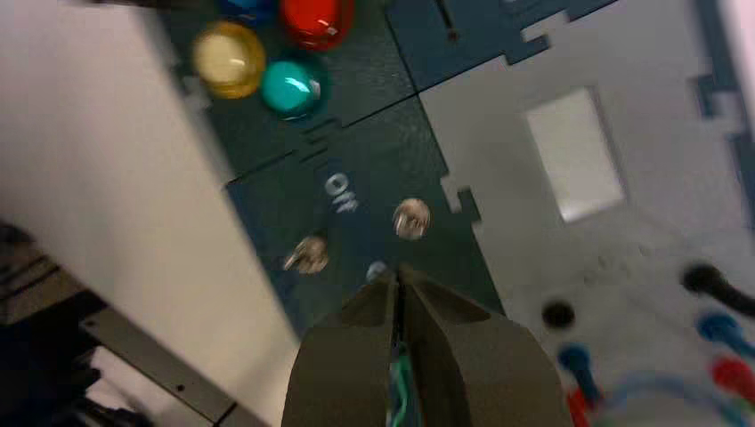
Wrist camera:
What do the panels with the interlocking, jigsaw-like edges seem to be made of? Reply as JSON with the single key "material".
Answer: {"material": "plastic"}
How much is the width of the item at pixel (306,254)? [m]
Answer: Around 0.020 metres
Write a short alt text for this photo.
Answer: A gripper reaches toward a panel of interlocking dark and grey tiles with colourful buttons, metal switches and plugged-in leads.
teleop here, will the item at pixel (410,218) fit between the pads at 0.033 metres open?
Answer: Yes
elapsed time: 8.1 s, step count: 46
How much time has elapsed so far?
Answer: So far, 8.1 s have elapsed.
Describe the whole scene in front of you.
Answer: You are looking down at a board made of dark and light grey interlocking panels, with your gripper at the bottom of the view. There are shiny red, yellow, green and blue buttons near the top, and metal toggle switches beside the word "Off" near the middle. Coloured plugs and a blue cable are blurred at the lower right, and a pale surface lies to the left.
